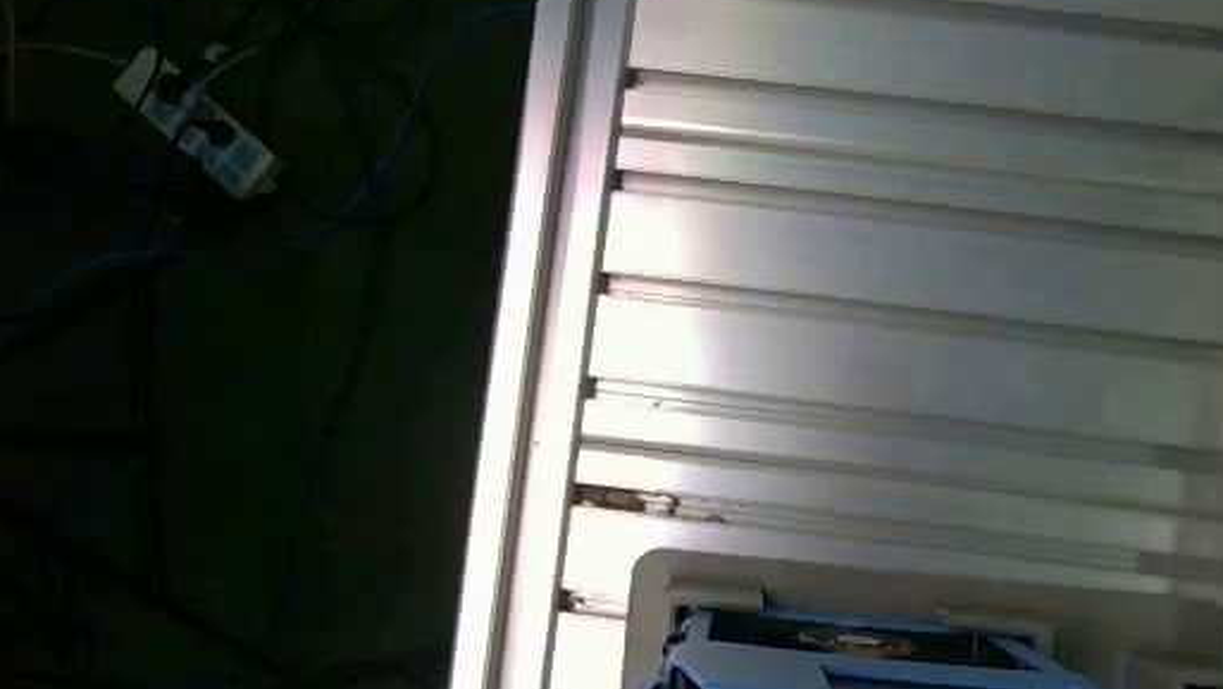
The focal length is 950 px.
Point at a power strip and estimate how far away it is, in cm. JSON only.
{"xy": [203, 129], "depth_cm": 118.4}
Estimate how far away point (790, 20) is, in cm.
35.9
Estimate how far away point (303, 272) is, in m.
1.209
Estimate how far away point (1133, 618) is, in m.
0.340
